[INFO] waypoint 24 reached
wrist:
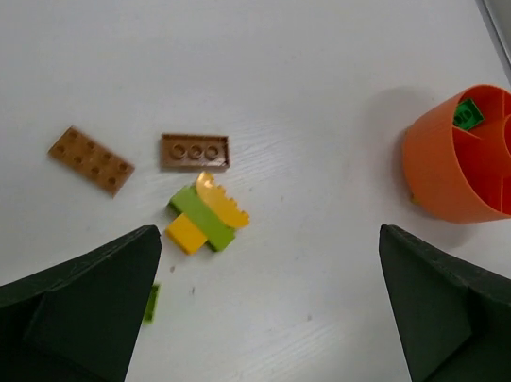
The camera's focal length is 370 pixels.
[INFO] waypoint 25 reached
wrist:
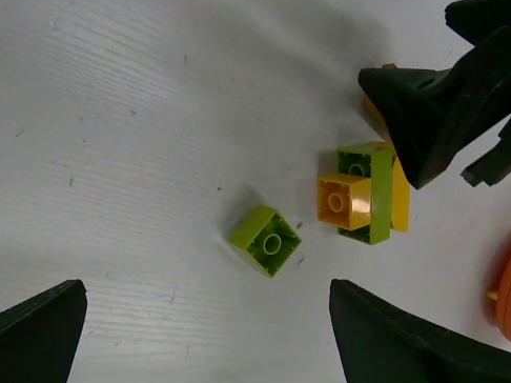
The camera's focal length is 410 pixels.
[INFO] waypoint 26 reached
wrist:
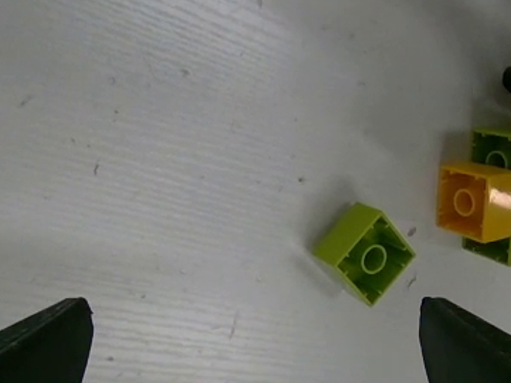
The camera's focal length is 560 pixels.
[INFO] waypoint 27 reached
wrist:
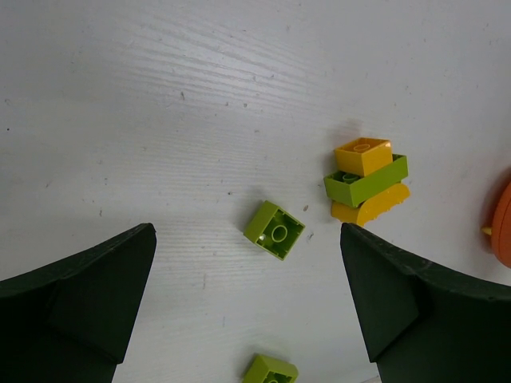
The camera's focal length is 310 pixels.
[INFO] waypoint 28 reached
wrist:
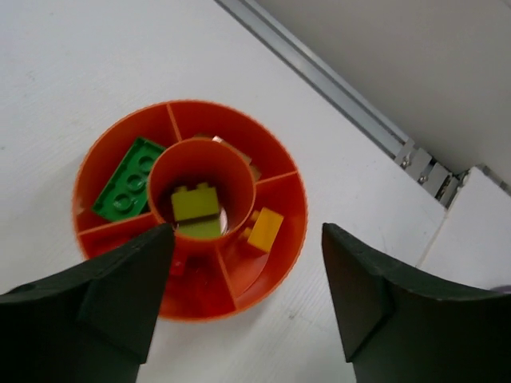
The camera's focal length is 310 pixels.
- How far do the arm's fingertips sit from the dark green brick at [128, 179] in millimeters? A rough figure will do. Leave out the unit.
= 119
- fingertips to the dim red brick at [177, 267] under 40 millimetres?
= no
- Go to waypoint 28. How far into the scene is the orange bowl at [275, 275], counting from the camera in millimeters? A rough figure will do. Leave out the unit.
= 212
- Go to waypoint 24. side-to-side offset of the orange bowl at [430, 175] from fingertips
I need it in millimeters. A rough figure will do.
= right by 165
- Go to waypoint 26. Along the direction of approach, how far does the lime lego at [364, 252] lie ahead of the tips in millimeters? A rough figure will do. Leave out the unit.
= 66
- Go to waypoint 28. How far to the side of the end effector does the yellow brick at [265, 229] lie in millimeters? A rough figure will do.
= right by 12
